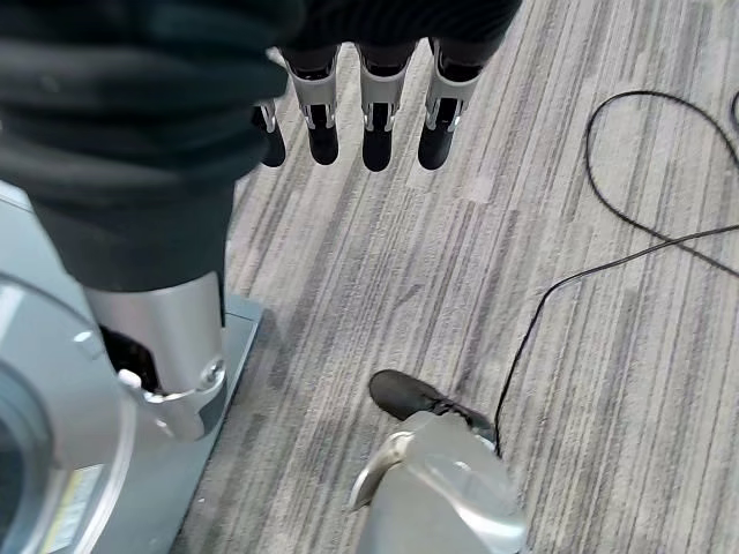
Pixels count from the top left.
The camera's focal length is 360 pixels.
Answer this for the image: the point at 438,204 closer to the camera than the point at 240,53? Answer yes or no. no
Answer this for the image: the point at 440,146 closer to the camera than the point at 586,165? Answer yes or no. yes
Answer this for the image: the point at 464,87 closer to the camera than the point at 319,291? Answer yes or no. yes
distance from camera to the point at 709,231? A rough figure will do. 0.57 m
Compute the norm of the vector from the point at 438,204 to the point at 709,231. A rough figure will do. 0.42 m
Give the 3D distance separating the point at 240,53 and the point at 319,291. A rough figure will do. 0.60 m
